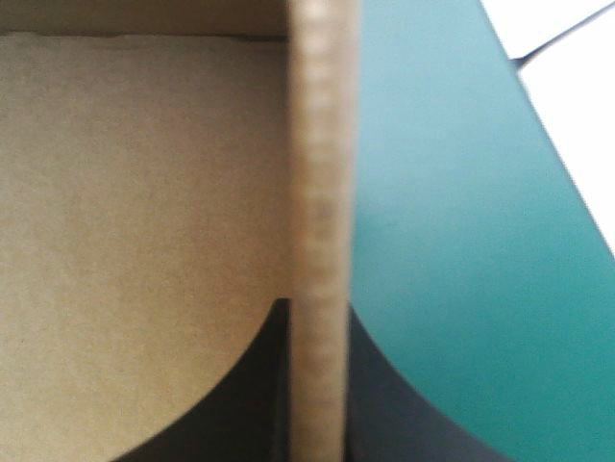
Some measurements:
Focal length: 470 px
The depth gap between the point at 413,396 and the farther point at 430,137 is 121 mm.
